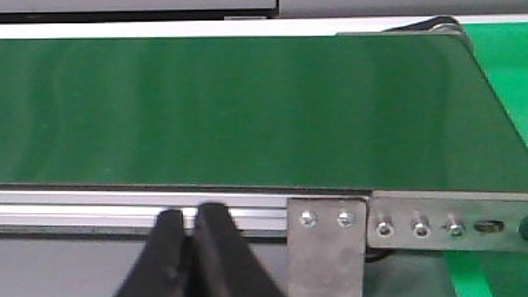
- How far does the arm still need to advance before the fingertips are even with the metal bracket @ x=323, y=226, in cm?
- About 14.7 cm, forward only.
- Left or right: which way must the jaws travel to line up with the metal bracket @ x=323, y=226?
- It's right for the metal bracket @ x=323, y=226.
